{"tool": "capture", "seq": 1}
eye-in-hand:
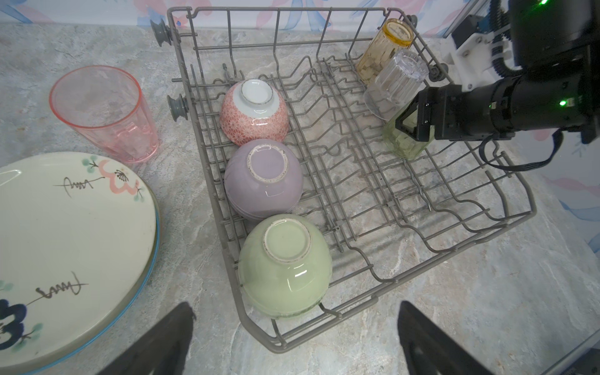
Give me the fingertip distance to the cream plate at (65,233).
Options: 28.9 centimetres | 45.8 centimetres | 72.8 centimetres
28.9 centimetres
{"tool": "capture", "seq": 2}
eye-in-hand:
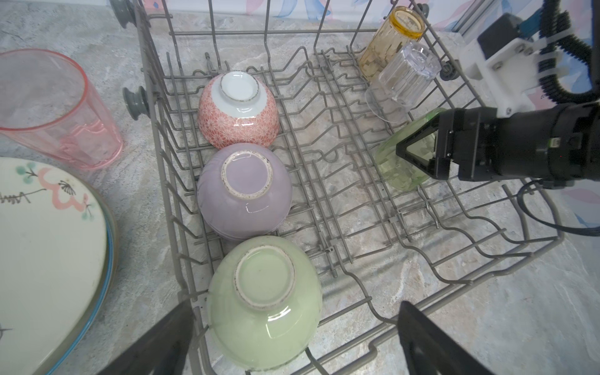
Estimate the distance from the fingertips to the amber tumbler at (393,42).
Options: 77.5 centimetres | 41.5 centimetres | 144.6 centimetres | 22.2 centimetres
41.5 centimetres
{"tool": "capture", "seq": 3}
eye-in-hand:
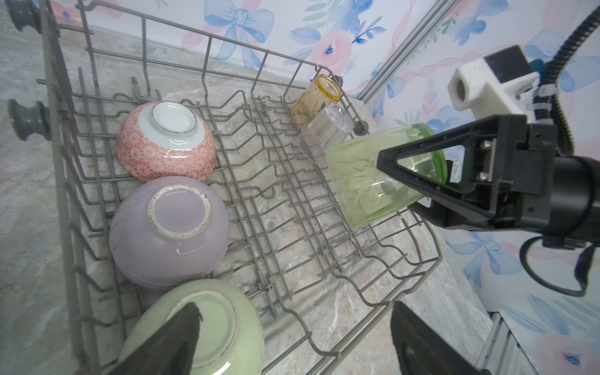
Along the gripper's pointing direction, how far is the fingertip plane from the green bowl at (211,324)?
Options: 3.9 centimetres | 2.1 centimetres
3.9 centimetres
